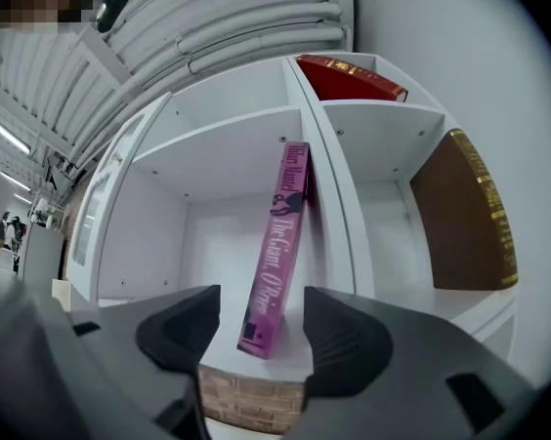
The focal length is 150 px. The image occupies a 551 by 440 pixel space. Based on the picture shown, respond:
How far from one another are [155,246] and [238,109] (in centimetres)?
52.3

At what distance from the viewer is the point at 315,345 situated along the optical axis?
8.1 centimetres

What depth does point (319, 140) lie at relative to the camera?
16.5 centimetres

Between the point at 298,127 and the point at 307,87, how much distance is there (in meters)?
0.083

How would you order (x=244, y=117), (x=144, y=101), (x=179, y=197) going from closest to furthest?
1. (x=244, y=117)
2. (x=179, y=197)
3. (x=144, y=101)

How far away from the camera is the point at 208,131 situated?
0.706 feet

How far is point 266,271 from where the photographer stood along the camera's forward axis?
0.133 metres

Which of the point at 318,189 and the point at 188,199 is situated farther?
the point at 188,199

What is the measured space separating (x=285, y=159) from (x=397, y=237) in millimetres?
350

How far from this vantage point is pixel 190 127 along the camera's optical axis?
1.543ft

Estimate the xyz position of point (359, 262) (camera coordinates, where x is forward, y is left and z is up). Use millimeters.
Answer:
(115, -71, -36)

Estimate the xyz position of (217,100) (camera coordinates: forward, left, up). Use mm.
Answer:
(404, 192, 415)

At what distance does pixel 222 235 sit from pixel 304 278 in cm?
25.1

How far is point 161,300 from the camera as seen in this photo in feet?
0.162

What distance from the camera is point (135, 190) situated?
0.845 ft

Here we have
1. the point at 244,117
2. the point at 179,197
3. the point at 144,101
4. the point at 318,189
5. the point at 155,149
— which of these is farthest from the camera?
the point at 144,101

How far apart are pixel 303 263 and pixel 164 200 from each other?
0.413 m

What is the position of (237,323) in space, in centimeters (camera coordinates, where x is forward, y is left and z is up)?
(32.5, 9.1, -26.6)

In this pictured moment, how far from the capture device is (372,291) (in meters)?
0.106

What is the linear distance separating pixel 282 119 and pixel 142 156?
0.308m

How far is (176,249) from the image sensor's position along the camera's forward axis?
0.386 metres

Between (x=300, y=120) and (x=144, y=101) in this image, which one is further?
(x=144, y=101)

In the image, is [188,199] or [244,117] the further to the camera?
[188,199]
